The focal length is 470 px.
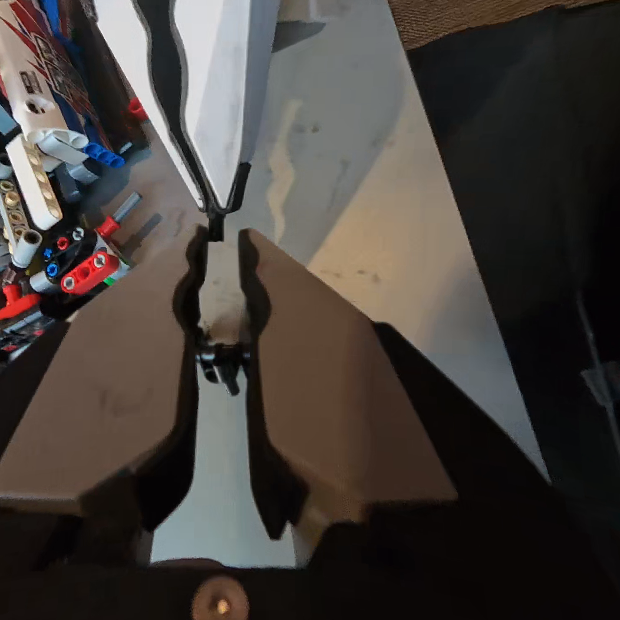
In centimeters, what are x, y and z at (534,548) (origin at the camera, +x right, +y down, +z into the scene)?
(2.6, 2.9, 6.7)

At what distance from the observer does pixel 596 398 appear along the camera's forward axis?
0.565ft

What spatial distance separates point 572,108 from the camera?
0.249 metres

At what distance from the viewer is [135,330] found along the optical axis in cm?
8.9

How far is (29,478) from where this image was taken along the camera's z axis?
6.2cm

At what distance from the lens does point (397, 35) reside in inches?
7.36

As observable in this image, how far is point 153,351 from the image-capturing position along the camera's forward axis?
0.085 m

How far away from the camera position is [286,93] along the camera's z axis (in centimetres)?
19.2

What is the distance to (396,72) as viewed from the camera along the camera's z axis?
0.606 ft

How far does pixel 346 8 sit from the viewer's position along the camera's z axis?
0.629 feet
